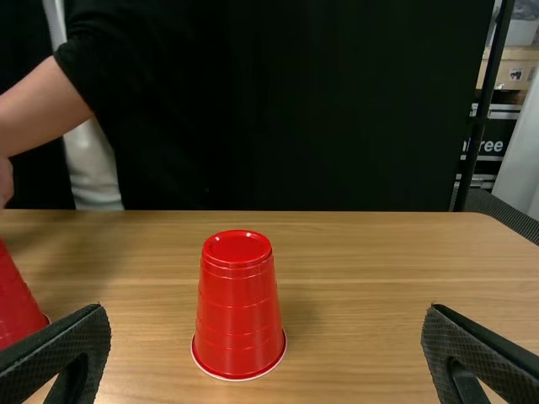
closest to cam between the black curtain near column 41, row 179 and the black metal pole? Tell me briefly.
The black curtain.
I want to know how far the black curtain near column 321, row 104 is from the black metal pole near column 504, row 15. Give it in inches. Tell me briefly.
Around 24.8 inches.
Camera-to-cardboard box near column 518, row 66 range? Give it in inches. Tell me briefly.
I'd estimate 79.8 inches.
